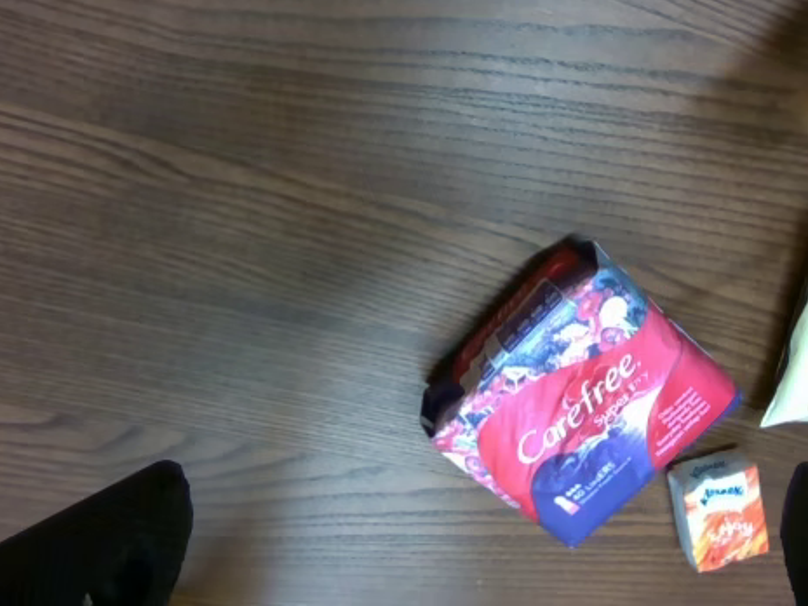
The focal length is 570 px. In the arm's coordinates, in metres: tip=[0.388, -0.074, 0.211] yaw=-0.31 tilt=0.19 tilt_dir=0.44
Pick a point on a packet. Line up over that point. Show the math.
Packet: at (575, 394)
Where the gripper would land: (416, 226)
Error right in the picture ≈ 0.073 m
Error up in the picture ≈ -0.072 m
Picture right, in the arm's axes = (cos(yaw), sin(yaw)) = (cos(-0.31), sin(-0.31)) = (0.952, -0.305)
Picture up, in the arm's axes = (-sin(yaw), cos(yaw)) = (0.305, 0.952)
Move = error right × picture right + error up × picture up = 0.073 × (0.952, -0.305) + (-0.072) × (0.305, 0.952) = (0.048, -0.091) m
New position = tip + move = (0.388, -0.074) + (0.048, -0.091) = (0.436, -0.165) m
Length of the move = √(0.048² + (-0.091)²) = 0.103 m
Lined up to begin with (within 0.02 m)? 0.103 ≥ 0.02, so no
